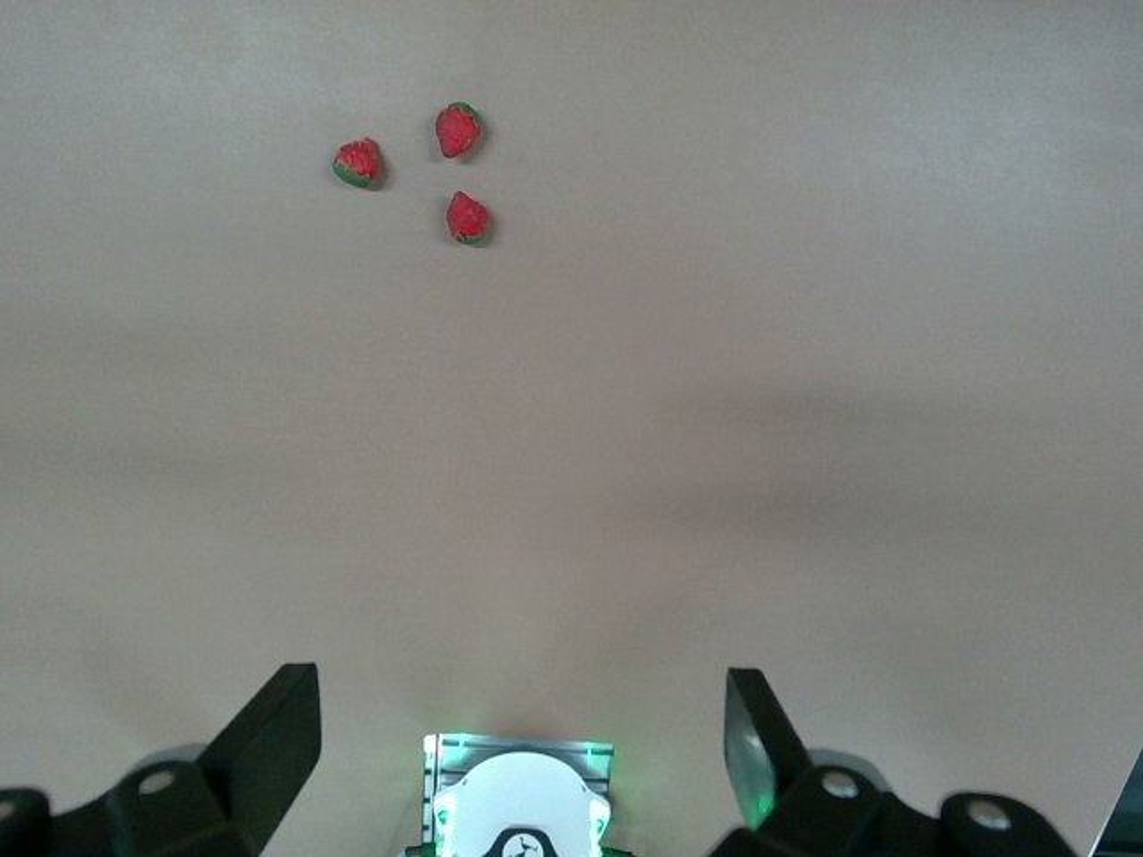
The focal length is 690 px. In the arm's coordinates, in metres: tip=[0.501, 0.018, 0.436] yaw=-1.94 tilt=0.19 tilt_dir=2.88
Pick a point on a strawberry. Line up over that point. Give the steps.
Strawberry: pixel (458, 124)
Where the gripper would land: (546, 347)
Offset right in the image ≈ -0.059 m
Offset up in the image ≈ 0.172 m
Image right, in the arm's axes = (cos(yaw), sin(yaw)) = (cos(-1.94), sin(-1.94)) = (-0.361, -0.933)
Image up, in the arm's axes = (-sin(yaw), cos(yaw)) = (0.933, -0.361)
Move = offset right * image right + offset up * image up = -0.059 * (-0.361, -0.933) + 0.172 * (0.933, -0.361) = (0.182, -0.007) m
Goal = tip + move = (0.501, 0.018) + (0.182, -0.007) = (0.683, 0.011) m
Length of the move = sqrt(0.182^2 + (-0.007)^2) = 0.182 m
Already lined up (within 0.02 m)? 0.182 >= 0.02, so no
